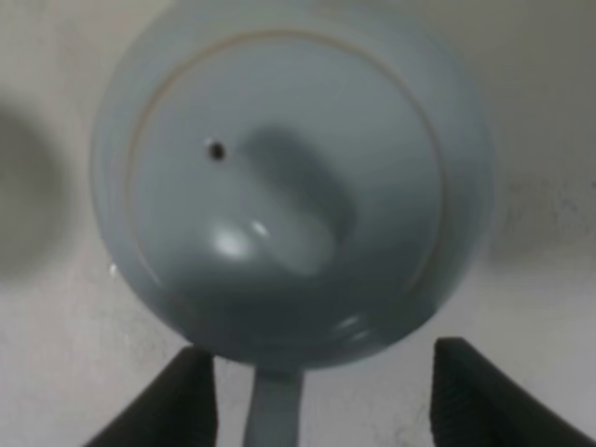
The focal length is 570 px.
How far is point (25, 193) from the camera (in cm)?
16.1
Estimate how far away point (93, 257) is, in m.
0.17
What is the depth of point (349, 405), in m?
0.17
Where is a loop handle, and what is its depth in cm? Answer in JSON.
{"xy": [273, 410], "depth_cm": 17.1}
